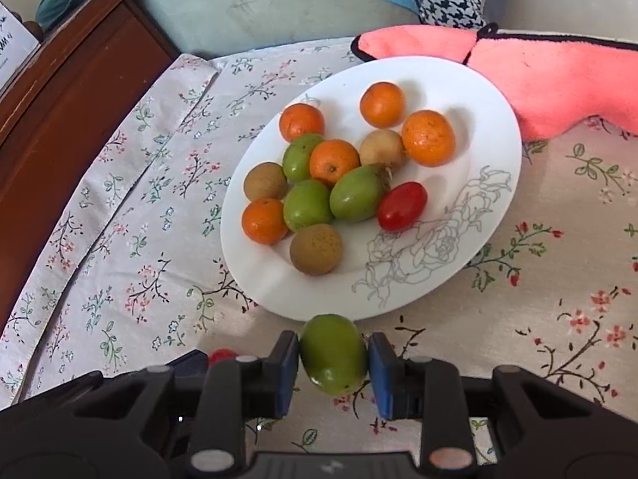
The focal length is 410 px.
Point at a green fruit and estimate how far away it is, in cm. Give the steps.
Pixel: (333, 354)
Endpoints: (333, 314), (333, 394)
Size in pixels = 394 - 314 = 80 px
Real size ≈ 2.7 cm
Distance = focal length × real size / size in pixels = 410 × 2.7 / 80 = 13.8 cm
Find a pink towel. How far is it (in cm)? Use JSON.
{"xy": [608, 91], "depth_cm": 17.1}
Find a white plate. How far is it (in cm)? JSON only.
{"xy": [472, 141], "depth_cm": 22.1}
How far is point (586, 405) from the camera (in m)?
0.065
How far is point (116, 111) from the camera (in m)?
0.423
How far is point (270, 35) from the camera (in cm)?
41.6
